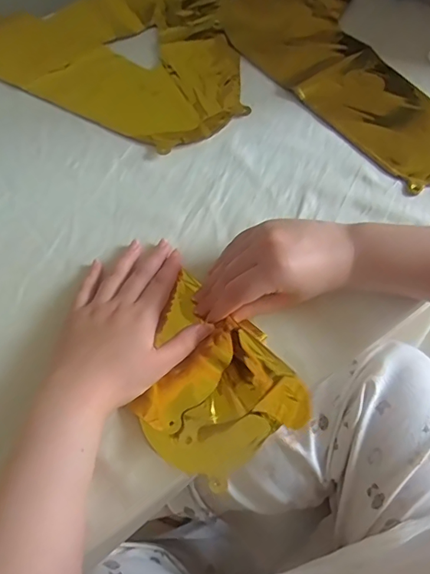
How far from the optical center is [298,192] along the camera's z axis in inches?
18.75

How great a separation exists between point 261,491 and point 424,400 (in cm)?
22.2

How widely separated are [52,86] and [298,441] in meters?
0.513

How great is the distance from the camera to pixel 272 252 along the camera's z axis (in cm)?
35.6

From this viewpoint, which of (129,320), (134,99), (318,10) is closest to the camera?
(129,320)

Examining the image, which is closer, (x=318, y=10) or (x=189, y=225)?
(x=189, y=225)

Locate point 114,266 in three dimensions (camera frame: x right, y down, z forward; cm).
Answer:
(-9.3, -1.9, 42.2)

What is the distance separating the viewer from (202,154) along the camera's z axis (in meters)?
0.496

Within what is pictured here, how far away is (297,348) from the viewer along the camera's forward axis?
0.404m

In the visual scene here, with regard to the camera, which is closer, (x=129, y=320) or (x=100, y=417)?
(x=100, y=417)

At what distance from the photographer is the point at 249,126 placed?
0.514m

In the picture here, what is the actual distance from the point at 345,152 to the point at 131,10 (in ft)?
1.114

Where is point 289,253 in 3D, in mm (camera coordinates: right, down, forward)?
(59, -26, 360)

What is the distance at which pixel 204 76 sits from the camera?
0.550 meters

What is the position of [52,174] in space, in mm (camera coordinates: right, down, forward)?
(-172, -118, 485)

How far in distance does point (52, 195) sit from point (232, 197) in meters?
0.186

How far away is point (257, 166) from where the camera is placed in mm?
492

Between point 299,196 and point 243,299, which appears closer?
point 243,299

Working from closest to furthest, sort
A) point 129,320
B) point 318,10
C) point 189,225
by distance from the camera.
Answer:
point 129,320 → point 189,225 → point 318,10

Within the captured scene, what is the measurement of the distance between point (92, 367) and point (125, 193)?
20.1cm

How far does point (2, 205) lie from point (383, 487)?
51.6 cm

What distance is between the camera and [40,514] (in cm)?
29.7

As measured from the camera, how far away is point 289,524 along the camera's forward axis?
31.31 inches
